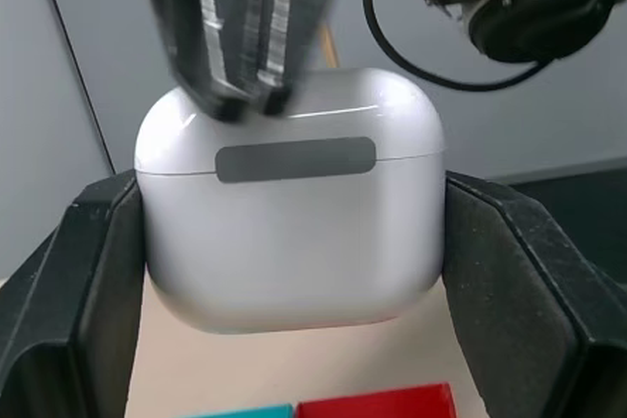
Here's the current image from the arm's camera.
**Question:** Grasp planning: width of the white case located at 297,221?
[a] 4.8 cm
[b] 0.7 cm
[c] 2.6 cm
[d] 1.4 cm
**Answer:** [a] 4.8 cm

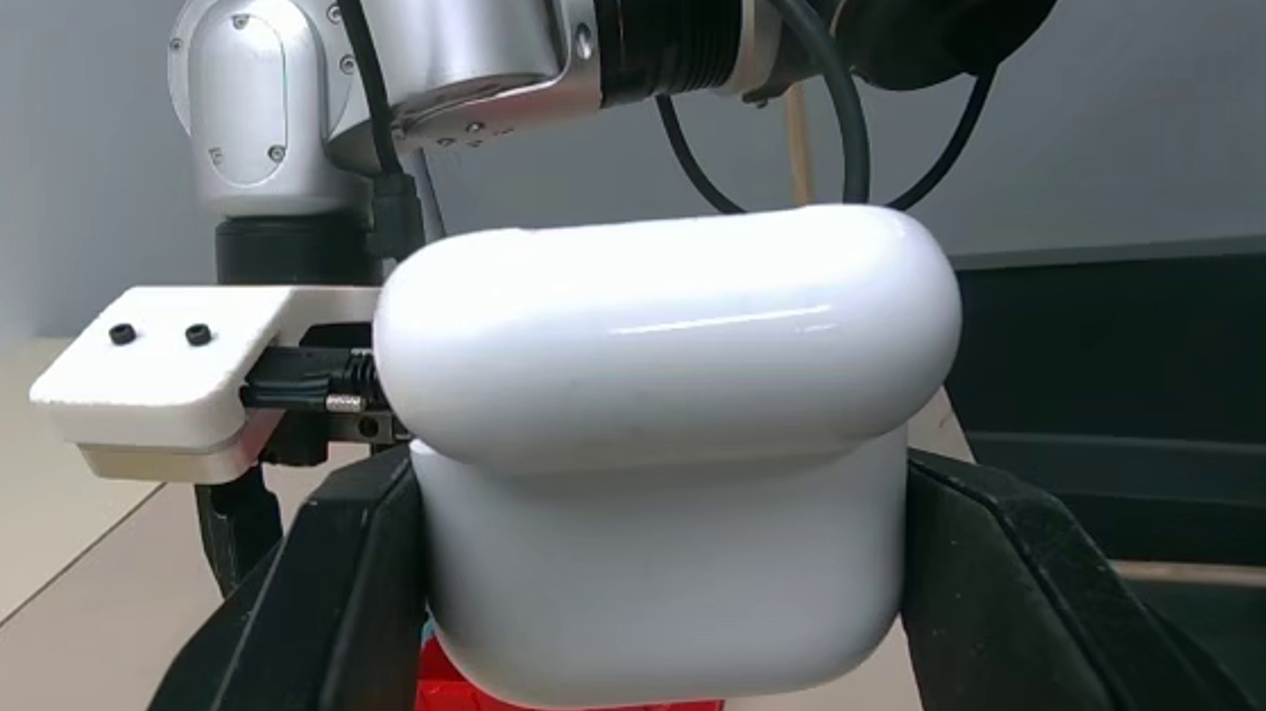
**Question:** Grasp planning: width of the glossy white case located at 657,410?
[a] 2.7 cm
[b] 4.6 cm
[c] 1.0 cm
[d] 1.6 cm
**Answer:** [b] 4.6 cm

